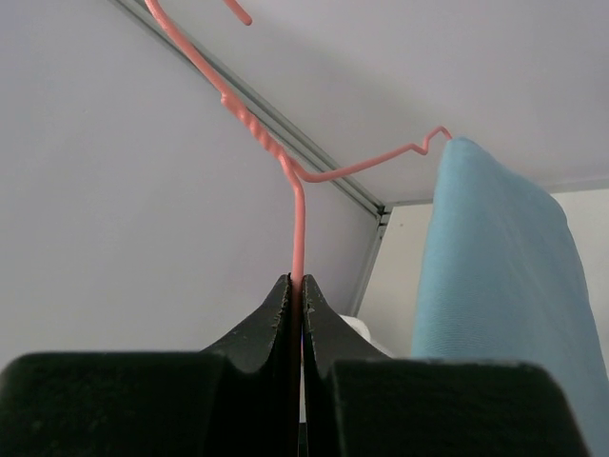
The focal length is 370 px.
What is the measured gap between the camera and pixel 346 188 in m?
0.829

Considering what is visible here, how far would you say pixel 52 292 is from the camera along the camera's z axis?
49.6 centimetres

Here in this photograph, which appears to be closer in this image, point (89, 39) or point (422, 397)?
point (422, 397)

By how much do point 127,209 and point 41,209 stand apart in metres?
0.108

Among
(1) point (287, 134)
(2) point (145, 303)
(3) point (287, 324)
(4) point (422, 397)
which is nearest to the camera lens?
(4) point (422, 397)

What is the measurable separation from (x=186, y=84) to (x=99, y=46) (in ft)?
0.432

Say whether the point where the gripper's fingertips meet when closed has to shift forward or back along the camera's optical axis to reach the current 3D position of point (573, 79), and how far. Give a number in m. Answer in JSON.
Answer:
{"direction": "forward", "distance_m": 0.279}

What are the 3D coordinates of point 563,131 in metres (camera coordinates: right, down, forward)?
(0.351, -0.135, 0.499)

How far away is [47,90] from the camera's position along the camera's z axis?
496 mm

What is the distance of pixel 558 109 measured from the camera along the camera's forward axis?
1.541ft

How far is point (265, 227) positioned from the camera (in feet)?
2.334

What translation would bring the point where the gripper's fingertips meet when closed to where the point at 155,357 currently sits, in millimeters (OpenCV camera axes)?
(-10, -9, -115)

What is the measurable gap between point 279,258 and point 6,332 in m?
0.429

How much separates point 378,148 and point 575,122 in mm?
298

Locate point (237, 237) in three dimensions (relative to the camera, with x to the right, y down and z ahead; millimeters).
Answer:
(-121, 10, 674)

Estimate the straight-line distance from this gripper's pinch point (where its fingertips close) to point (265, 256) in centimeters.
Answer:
56.8

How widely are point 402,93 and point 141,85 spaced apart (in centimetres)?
39.7

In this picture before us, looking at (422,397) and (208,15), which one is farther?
(208,15)

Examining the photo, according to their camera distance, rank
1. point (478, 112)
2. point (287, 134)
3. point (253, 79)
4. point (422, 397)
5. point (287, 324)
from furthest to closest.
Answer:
point (287, 134) > point (253, 79) > point (478, 112) > point (287, 324) > point (422, 397)

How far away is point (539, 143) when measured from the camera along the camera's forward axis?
1.742 ft

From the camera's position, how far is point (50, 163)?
49.8cm

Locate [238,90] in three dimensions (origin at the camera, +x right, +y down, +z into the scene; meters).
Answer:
(-0.117, -0.249, 0.656)

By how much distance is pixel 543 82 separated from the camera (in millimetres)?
445

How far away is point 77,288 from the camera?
0.514m

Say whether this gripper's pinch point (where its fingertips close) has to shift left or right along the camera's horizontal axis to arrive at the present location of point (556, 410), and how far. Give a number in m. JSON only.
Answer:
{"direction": "right", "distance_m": 0.025}

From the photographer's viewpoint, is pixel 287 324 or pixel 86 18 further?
pixel 86 18

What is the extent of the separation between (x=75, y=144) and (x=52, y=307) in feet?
0.743
